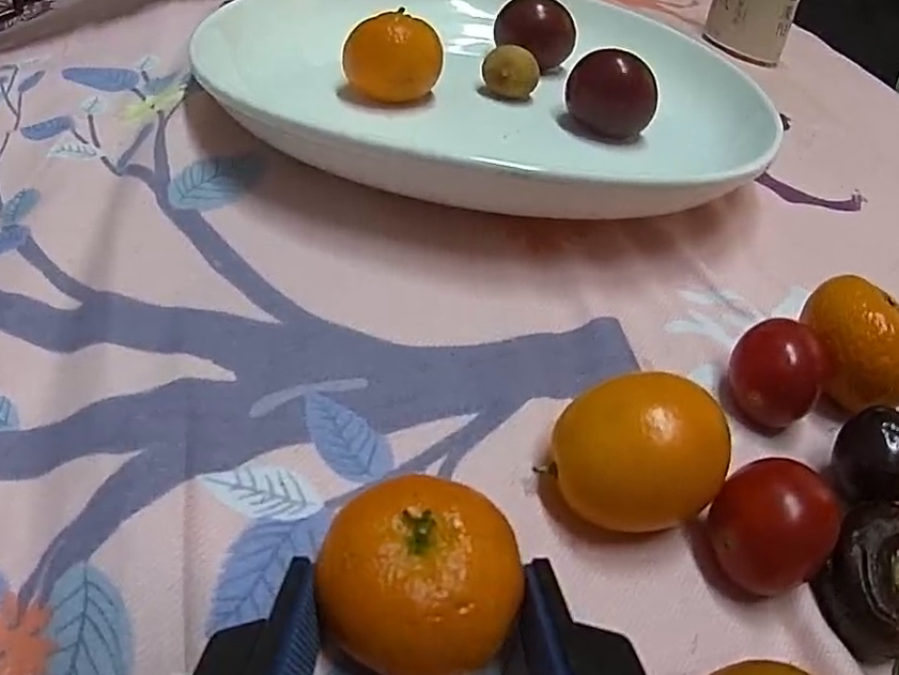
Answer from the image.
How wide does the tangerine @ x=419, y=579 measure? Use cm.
4cm
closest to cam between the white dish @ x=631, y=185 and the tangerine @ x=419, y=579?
Going with the tangerine.
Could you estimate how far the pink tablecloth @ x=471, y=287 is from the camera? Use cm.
Close to 19cm.
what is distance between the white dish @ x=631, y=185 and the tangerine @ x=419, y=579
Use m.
They're about 0.13m apart.
